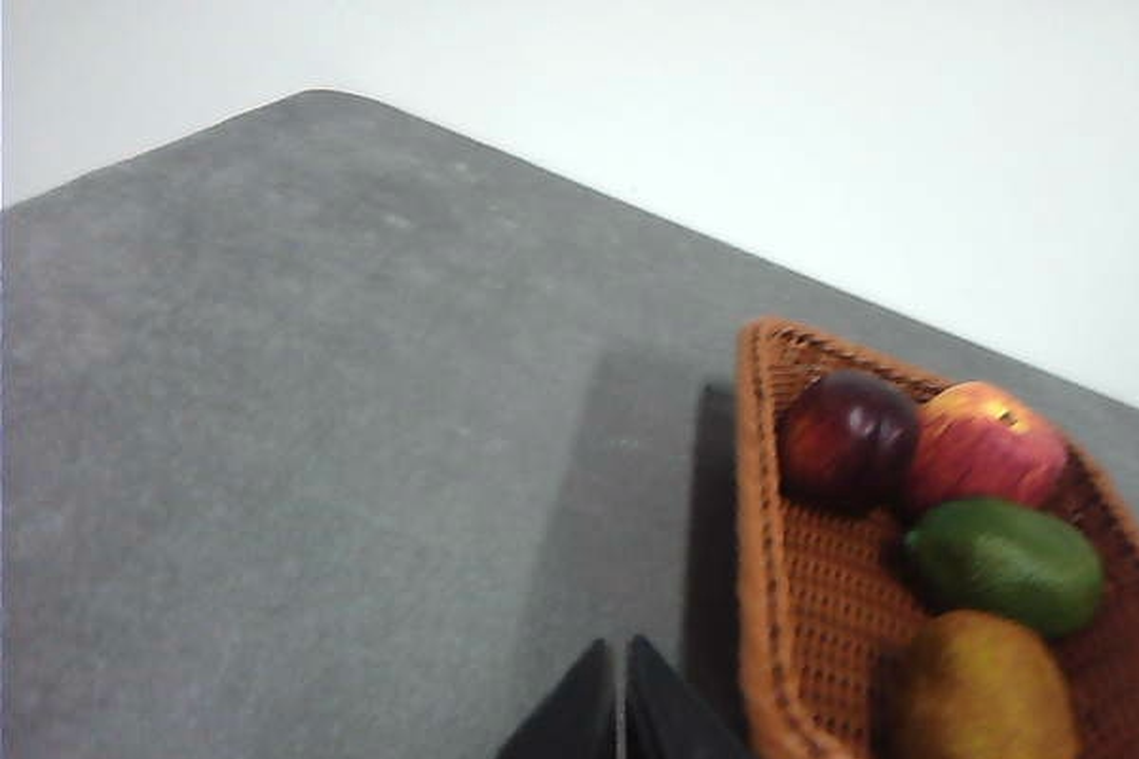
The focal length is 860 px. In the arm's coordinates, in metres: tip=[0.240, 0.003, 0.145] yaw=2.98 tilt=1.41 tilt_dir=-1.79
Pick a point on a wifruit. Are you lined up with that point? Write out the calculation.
Wifruit: at (984, 710)
Going straight down, the gripper lands: below the picture
Error right in the picture ≈ 0.140 m
Error up in the picture ≈ 0.097 m
Picture right, in the arm's axes = (cos(yaw), sin(yaw)) = (cos(2.98), sin(2.98)) = (-0.987, 0.161)
Picture up, in the arm's axes = (-sin(yaw), cos(yaw)) = (-0.161, -0.987)
Move = error right × picture right + error up × picture up = 0.140 × (-0.987, 0.161) + 0.097 × (-0.161, -0.987) = (-0.154, -0.073) m
Target = tip + move = (0.240, 0.003) + (-0.154, -0.073) = (0.086, -0.070) m
Distance to move = √((-0.154)² + (-0.073)²) = 0.170 m
Lined up (within 0.02 m)? 0.170 ≥ 0.02, so no
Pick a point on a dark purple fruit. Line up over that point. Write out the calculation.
Dark purple fruit: at (845, 437)
Going straight down, the gripper lands: below the picture
Error right in the picture ≈ 0.123 m
Error up in the picture ≈ 0.236 m
Picture right, in the arm's axes = (cos(yaw), sin(yaw)) = (cos(2.98), sin(2.98)) = (-0.987, 0.161)
Picture up, in the arm's axes = (-sin(yaw), cos(yaw)) = (-0.161, -0.987)
Move = error right × picture right + error up × picture up = 0.123 × (-0.987, 0.161) + 0.236 × (-0.161, -0.987) = (-0.159, -0.213) m
Target = tip + move = (0.240, 0.003) + (-0.159, -0.213) = (0.081, -0.210) m
Distance to move = √((-0.159)² + (-0.213)²) = 0.266 m
Lined up to begin with (within 0.02 m)? 0.266 ≥ 0.02, so no
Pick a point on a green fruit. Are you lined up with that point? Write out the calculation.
Green fruit: at (1007, 564)
Going straight down, the gripper lands: below the picture
Error right in the picture ≈ 0.185 m
Error up in the picture ≈ 0.184 m
Picture right, in the arm's axes = (cos(yaw), sin(yaw)) = (cos(2.98), sin(2.98)) = (-0.987, 0.161)
Picture up, in the arm's axes = (-sin(yaw), cos(yaw)) = (-0.161, -0.987)
Move = error right × picture right + error up × picture up = 0.185 × (-0.987, 0.161) + 0.184 × (-0.161, -0.987) = (-0.212, -0.152) m
Target = tip + move = (0.240, 0.003) + (-0.212, -0.152) = (0.028, -0.149) m
Distance to move = √((-0.212)² + (-0.152)²) = 0.261 m
Lined up (within 0.02 m)? 0.261 ≥ 0.02, so no
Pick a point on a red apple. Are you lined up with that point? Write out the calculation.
Red apple: at (984, 444)
Going straight down, the gripper lands: below the picture
Error right in the picture ≈ 0.184 m
Error up in the picture ≈ 0.242 m
Picture right, in the arm's axes = (cos(yaw), sin(yaw)) = (cos(2.98), sin(2.98)) = (-0.987, 0.161)
Picture up, in the arm's axes = (-sin(yaw), cos(yaw)) = (-0.161, -0.987)
Move = error right × picture right + error up × picture up = 0.184 × (-0.987, 0.161) + 0.242 × (-0.161, -0.987) = (-0.221, -0.209) m
Target = tip + move = (0.240, 0.003) + (-0.221, -0.209) = (0.019, -0.206) m
Distance to move = √((-0.221)² + (-0.209)²) = 0.304 m
Lined up (within 0.02 m)? 0.304 ≥ 0.02, so no
